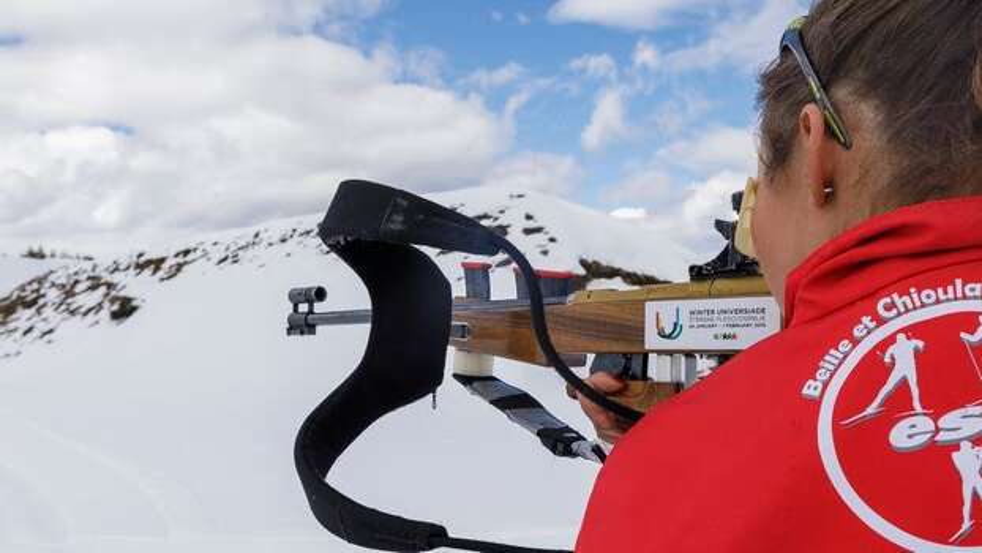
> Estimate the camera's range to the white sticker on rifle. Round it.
148 centimetres.
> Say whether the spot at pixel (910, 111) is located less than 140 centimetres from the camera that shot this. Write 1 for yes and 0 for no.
1
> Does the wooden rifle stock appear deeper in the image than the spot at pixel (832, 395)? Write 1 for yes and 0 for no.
1
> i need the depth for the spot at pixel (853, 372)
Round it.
86 centimetres.
